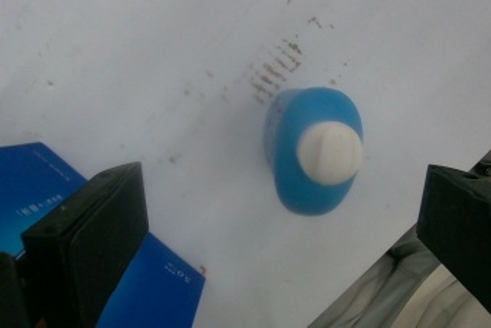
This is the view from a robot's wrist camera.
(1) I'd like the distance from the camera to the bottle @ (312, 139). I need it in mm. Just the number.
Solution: 154
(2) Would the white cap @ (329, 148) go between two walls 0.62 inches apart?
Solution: No
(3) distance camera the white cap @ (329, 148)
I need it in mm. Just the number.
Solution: 149
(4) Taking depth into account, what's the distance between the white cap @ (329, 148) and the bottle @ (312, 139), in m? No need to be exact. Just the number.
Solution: 0.01
